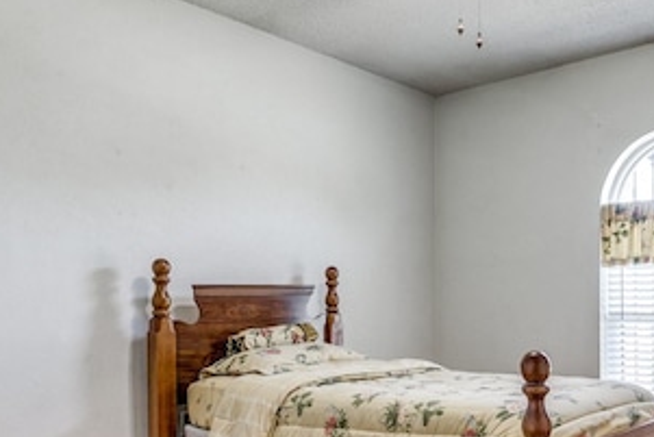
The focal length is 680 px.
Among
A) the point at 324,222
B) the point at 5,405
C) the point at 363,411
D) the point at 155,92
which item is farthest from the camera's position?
the point at 324,222

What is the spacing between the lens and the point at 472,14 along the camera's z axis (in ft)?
13.2

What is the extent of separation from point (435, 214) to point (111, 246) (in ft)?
8.70

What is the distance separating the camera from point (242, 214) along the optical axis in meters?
4.28

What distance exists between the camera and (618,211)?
4.30 metres

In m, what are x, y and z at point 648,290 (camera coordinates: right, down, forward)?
(2.09, 0.45, 4.15)

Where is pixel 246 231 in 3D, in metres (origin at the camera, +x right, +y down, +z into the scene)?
(-0.46, 0.10, 4.28)

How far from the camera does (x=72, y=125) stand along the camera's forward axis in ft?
12.0

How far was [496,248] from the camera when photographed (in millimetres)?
4977

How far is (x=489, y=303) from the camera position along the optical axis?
16.3 feet

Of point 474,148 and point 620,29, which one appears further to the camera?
point 474,148

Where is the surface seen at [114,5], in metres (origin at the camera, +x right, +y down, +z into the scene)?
(-1.04, -1.05, 3.89)

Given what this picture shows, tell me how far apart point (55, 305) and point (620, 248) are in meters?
3.29

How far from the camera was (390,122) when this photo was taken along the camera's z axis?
5267 mm

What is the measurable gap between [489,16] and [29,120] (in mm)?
2462

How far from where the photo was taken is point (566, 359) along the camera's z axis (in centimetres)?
444

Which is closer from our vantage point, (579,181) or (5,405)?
(5,405)

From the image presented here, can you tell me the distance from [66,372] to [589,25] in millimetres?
3441

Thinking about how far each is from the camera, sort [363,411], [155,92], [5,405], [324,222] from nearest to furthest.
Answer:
[363,411] → [5,405] → [155,92] → [324,222]

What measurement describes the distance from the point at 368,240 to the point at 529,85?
162 centimetres

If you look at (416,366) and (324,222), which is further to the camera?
(324,222)

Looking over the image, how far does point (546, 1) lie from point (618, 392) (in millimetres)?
2259

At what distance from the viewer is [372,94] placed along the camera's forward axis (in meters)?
5.16
